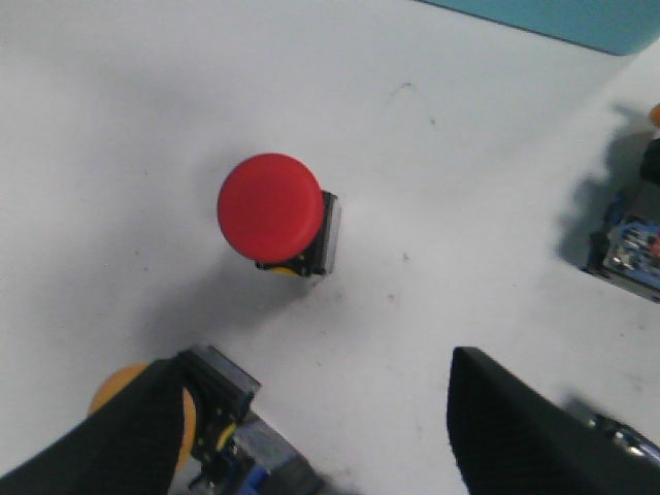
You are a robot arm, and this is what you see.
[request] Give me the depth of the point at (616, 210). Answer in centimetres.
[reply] 21.5 centimetres
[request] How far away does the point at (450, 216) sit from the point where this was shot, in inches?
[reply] 9.7 inches
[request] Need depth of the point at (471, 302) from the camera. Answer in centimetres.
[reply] 24.0 centimetres
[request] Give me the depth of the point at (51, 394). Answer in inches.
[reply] 10.3 inches
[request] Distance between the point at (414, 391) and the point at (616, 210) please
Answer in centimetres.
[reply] 12.0 centimetres
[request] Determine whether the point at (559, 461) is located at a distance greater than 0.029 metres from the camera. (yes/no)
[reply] yes
